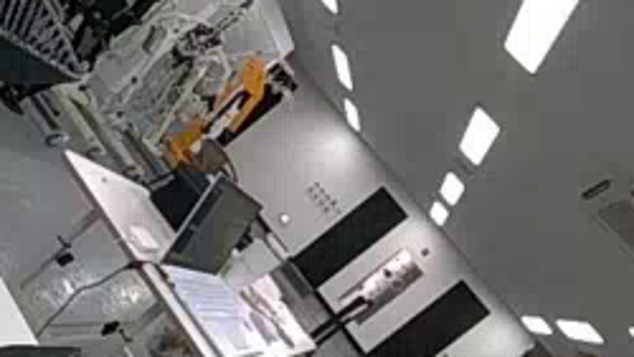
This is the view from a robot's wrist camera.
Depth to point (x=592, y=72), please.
It's 324.3 cm away.
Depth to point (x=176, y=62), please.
It's 444.4 cm away.
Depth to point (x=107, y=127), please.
It's 469.0 cm away.
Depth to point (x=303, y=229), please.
It's 826.1 cm away.
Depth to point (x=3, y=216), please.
It's 224.3 cm away.
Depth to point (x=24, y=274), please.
It's 207.1 cm away.
